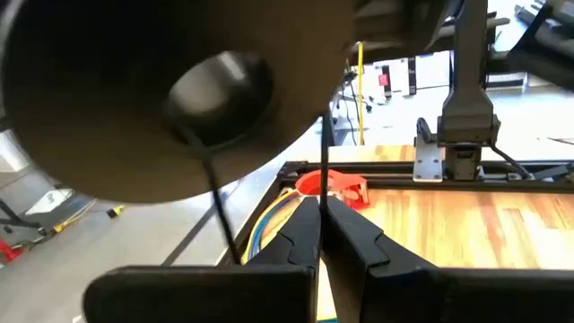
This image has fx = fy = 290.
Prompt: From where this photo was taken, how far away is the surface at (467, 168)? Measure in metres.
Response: Looks like 0.50 m.

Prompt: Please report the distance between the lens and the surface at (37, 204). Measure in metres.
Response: That's 2.77 m.

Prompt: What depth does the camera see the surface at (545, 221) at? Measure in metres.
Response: Estimated at 0.42 m.

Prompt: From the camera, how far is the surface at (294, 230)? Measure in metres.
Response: Maybe 0.08 m.

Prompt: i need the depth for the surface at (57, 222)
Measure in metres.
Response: 2.58 m, roughly.

